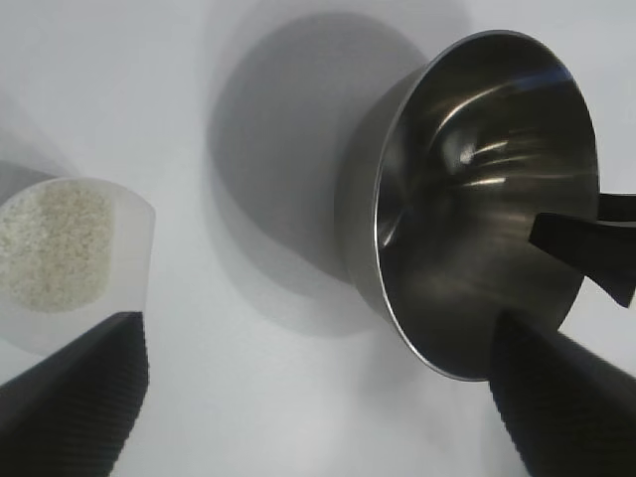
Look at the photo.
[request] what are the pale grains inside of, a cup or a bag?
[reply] cup
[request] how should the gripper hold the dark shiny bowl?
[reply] pinch it by the rim and keep a steady grip so it doesn't slip.
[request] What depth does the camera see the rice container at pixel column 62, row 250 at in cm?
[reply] About 25.8 centimeters
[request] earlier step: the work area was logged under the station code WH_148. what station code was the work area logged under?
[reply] it was logged under WH_148.
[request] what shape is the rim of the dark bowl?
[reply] the rim is round.
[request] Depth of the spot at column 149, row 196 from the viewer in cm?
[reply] About 29.1 centimeters
